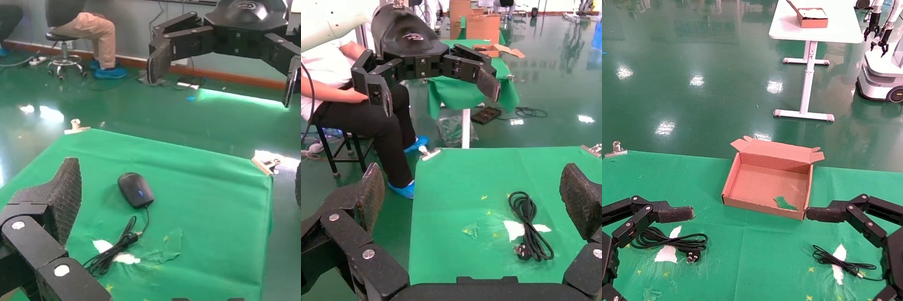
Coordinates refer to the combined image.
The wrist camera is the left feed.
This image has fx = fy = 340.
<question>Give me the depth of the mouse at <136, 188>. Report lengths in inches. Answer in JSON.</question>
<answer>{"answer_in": 27.8}</answer>
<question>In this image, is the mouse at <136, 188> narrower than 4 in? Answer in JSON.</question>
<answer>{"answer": true}</answer>
